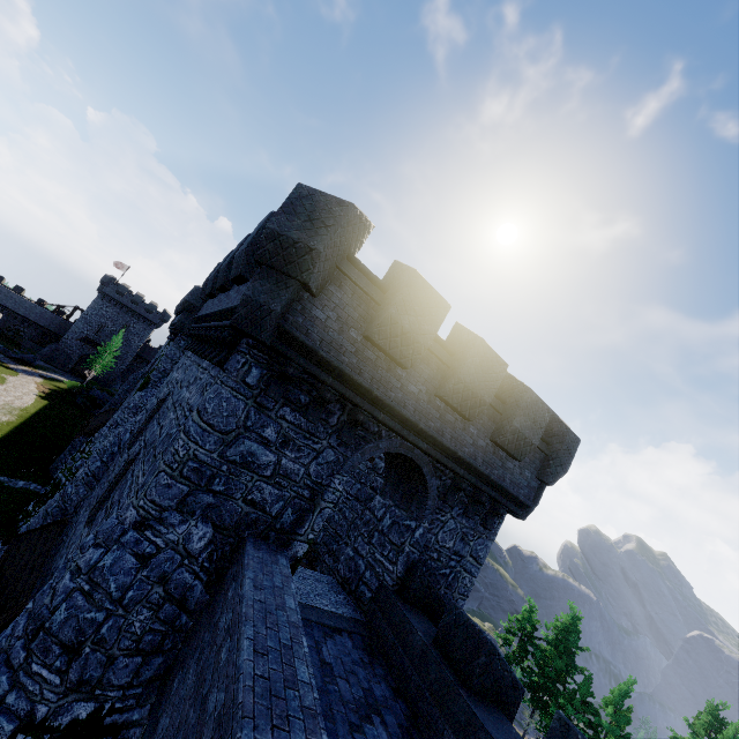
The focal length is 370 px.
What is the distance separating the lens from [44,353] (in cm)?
5953

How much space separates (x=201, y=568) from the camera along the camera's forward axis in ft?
23.3

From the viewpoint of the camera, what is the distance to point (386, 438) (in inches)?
364

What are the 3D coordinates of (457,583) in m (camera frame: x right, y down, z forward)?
(2.65, 6.42, 11.07)

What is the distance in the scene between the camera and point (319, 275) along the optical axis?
23.4 feet

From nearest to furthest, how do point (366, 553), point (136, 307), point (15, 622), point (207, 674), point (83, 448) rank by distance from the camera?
point (207, 674)
point (15, 622)
point (366, 553)
point (83, 448)
point (136, 307)

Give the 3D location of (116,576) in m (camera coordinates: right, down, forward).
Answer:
(-4.22, 3.45, 6.15)

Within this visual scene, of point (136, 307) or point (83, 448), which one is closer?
point (83, 448)

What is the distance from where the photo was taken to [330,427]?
8.44 metres

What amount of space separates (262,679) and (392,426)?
5471mm

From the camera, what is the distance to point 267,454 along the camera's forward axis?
7.74 meters

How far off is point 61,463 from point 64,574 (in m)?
28.2

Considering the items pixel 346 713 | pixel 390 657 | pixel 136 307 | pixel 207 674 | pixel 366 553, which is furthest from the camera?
pixel 136 307

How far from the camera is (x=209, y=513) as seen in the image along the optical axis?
7.26 meters

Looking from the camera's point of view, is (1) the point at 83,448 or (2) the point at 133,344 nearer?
(1) the point at 83,448

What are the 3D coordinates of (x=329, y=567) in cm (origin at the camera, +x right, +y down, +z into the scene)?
(-150, 748, 1395)

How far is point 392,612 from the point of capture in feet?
29.0

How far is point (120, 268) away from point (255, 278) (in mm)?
77975

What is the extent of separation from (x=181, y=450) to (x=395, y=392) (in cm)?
460

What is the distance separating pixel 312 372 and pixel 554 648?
43363mm

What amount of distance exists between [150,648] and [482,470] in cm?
823

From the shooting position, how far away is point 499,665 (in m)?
6.68
